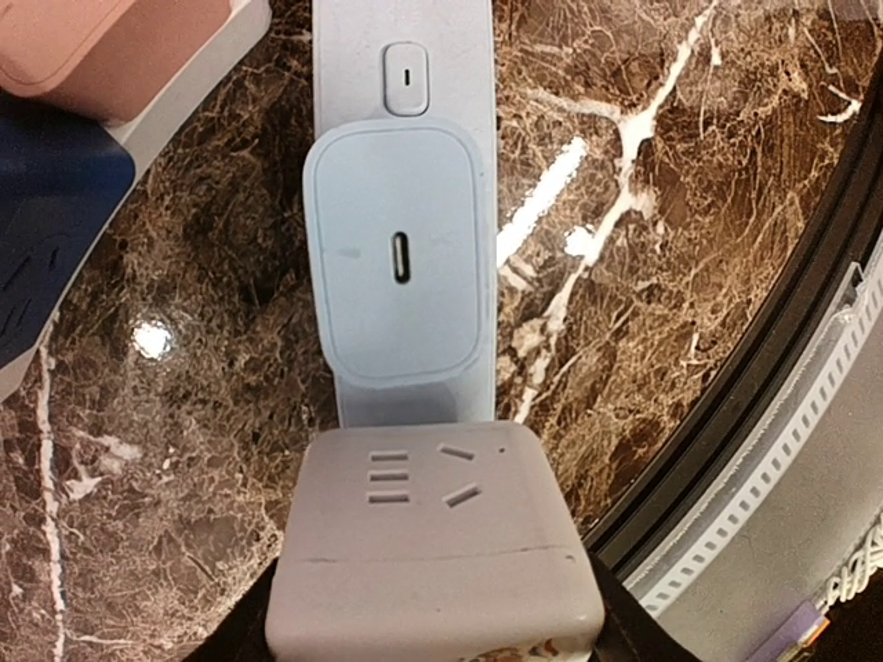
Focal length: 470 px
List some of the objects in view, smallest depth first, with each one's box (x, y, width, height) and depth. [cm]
dark blue power socket: [0, 92, 135, 276], 5.8 cm
light blue charger: [304, 119, 191, 307], 7.2 cm
white power strip: [266, 422, 337, 240], 7.5 cm
white power strip: [0, 0, 270, 403], 9.6 cm
white power strip: [313, 0, 184, 426], 9.8 cm

